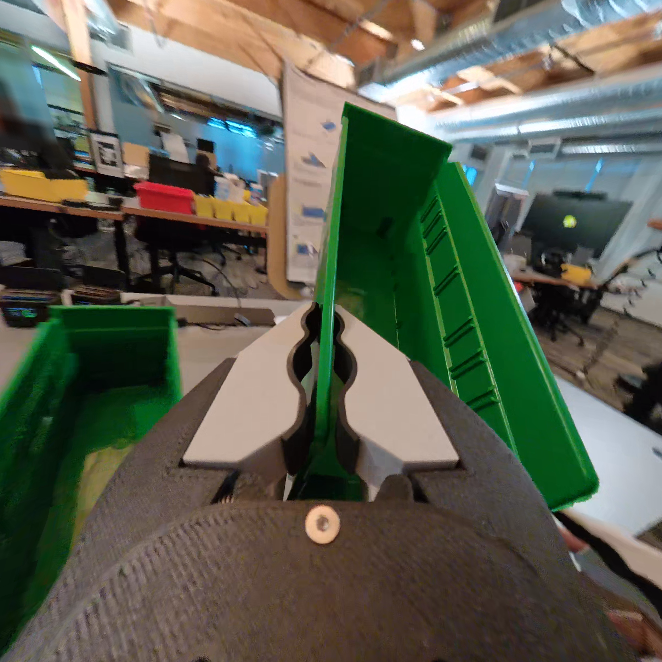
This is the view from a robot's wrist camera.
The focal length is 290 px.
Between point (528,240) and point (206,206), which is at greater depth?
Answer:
point (528,240)
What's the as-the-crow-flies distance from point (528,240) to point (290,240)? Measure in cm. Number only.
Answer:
419.6
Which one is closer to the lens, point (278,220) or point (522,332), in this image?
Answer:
point (522,332)
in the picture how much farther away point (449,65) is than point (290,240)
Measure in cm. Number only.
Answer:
282.2
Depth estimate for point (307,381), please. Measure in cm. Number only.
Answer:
13.2
